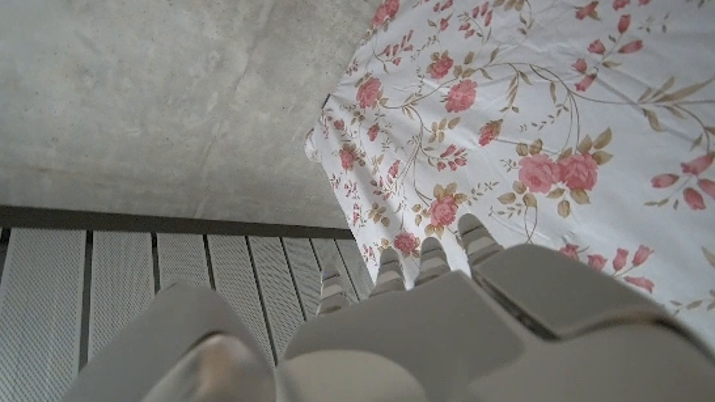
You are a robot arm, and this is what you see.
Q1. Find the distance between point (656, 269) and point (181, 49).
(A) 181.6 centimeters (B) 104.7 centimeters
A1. (B)

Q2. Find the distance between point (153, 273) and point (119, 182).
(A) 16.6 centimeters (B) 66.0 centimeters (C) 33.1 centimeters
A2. (C)

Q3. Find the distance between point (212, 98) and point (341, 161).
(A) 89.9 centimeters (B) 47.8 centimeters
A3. (B)

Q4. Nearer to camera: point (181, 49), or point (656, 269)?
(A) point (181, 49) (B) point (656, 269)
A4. (B)

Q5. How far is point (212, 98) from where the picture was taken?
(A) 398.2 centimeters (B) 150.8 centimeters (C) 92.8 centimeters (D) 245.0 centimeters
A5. (C)

